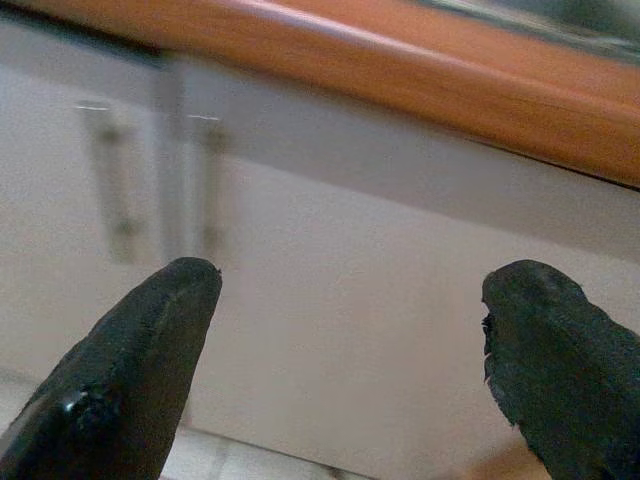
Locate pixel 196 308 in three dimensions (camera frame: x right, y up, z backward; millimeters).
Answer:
(-27, -15, -86)

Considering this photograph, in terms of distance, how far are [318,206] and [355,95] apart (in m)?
0.094

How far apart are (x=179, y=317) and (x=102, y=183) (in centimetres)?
26.5

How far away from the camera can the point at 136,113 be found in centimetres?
24.9

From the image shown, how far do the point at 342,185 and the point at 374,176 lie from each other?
0.022 metres

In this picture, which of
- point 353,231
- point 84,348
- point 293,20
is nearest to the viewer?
point 84,348

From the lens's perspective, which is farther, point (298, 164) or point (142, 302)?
point (298, 164)

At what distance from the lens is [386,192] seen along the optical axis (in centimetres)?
25.6

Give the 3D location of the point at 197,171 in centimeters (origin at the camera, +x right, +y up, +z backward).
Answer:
(-8.3, 4.4, -27.2)

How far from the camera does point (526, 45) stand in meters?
0.215

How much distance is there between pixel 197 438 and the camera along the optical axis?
73.9 centimetres

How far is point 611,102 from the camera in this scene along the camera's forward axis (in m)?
0.185

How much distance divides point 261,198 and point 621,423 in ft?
0.799

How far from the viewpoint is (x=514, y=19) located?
22.8cm

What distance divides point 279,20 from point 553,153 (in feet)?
0.480

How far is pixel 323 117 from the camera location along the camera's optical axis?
226mm

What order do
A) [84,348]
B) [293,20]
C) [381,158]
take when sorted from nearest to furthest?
[84,348]
[293,20]
[381,158]

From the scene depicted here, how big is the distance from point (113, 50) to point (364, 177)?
159 millimetres

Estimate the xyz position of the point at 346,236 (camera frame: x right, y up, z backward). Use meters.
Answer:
(0.018, 0.000, -0.290)

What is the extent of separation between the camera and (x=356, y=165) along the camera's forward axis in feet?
0.805

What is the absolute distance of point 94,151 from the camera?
0.908ft

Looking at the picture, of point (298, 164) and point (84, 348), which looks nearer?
point (84, 348)

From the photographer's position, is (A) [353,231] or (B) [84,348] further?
(A) [353,231]
